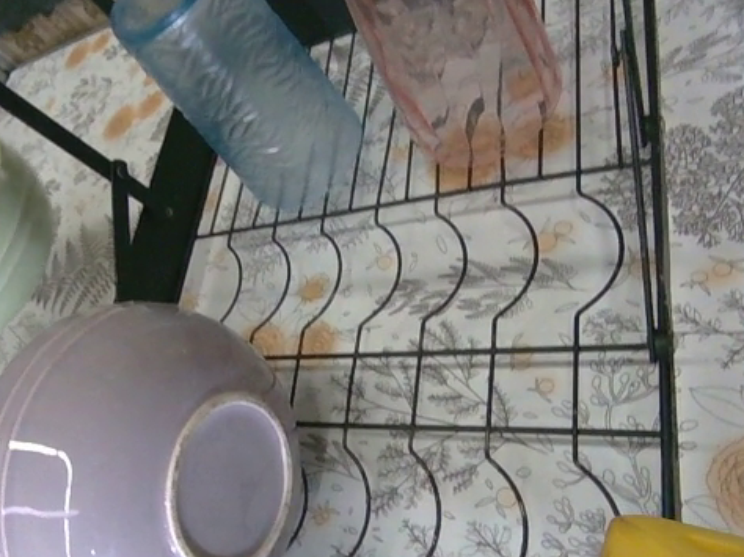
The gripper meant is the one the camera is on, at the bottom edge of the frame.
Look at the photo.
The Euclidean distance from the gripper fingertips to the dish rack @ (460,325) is 0.246 metres.
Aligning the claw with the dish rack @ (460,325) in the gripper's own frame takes 0.090 metres right and 0.068 metres down.
